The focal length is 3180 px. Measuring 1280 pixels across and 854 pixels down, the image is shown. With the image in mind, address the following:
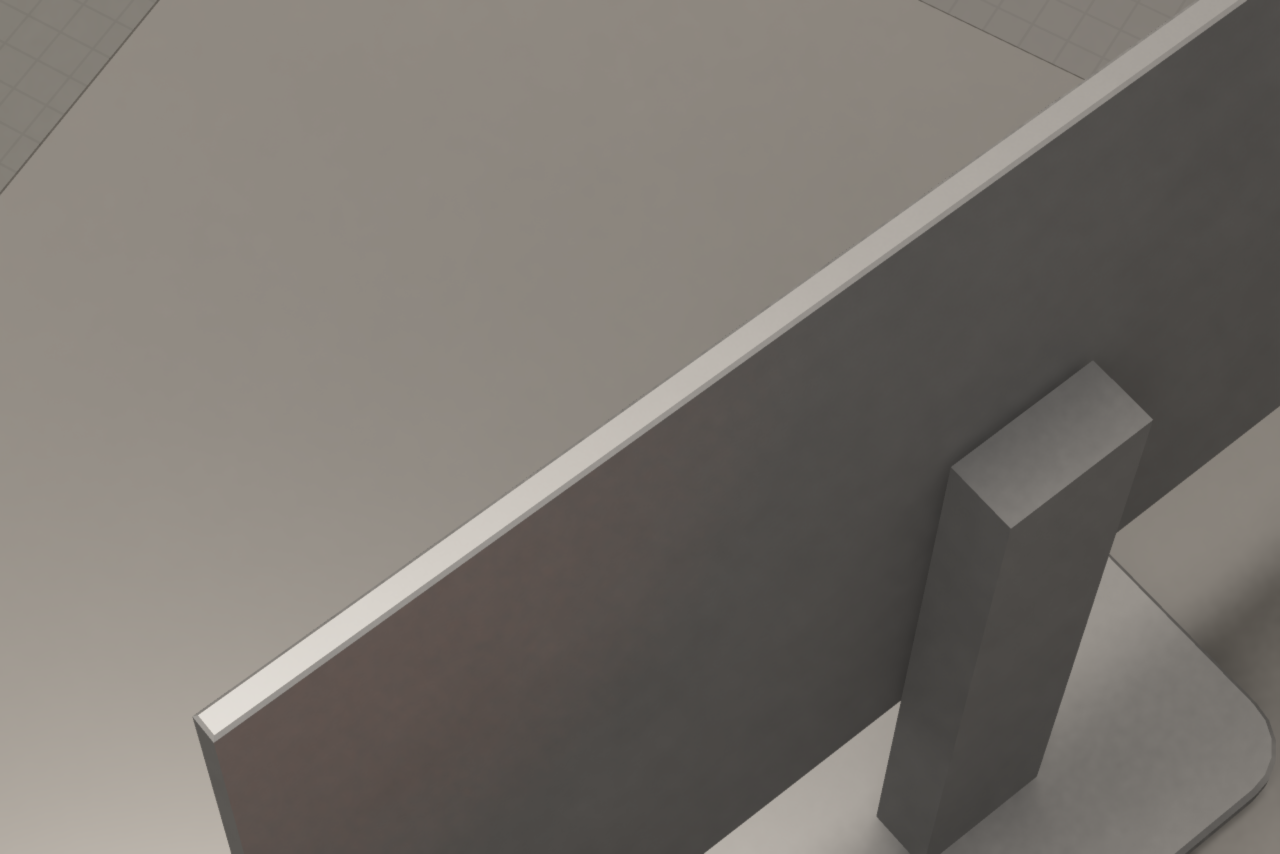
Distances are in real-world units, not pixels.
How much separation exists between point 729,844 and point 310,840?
14.75 inches

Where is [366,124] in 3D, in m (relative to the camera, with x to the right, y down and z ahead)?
(-0.110, -0.122, 1.284)

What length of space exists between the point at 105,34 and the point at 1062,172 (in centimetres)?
142.8

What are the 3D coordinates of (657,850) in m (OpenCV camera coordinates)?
(0.005, 0.131, 0.985)

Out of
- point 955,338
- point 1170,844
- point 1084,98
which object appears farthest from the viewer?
point 1170,844

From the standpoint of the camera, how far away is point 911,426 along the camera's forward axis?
0.85 meters

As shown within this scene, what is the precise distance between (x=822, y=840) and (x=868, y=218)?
268mm

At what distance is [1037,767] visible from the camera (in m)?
1.13

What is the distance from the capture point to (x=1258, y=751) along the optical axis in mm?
1149

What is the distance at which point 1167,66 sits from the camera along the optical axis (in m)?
0.79

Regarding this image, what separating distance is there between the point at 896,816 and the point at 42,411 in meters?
0.36

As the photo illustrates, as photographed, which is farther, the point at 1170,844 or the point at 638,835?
the point at 1170,844

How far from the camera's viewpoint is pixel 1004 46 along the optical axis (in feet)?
4.29

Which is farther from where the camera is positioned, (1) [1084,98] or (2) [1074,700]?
(2) [1074,700]

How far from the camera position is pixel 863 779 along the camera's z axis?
114.2cm

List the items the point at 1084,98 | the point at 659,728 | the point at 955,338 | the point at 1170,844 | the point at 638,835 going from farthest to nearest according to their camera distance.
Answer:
the point at 1170,844 > the point at 638,835 > the point at 659,728 > the point at 955,338 > the point at 1084,98

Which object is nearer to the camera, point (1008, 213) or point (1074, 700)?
point (1008, 213)

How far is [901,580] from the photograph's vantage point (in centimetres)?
95.1

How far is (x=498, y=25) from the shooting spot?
130.8cm

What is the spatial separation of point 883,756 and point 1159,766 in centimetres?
9.9

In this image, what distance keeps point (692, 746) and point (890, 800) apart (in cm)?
19.9

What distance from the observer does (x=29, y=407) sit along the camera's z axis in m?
1.22

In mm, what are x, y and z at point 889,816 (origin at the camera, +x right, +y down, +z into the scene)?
(88, 138, 1123)
